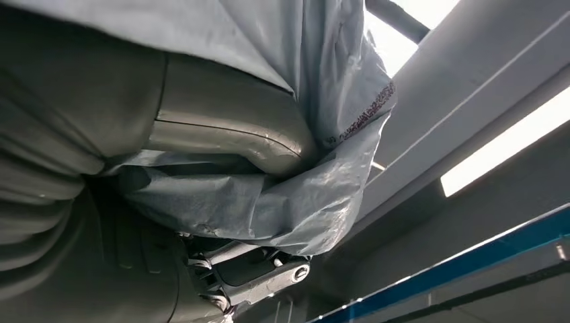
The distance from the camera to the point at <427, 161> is 285 cm.
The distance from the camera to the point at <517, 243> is 126 cm.
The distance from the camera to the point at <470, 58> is 221 cm.
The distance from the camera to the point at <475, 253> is 134 cm.
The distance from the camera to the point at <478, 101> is 237 cm.
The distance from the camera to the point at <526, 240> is 125 cm.
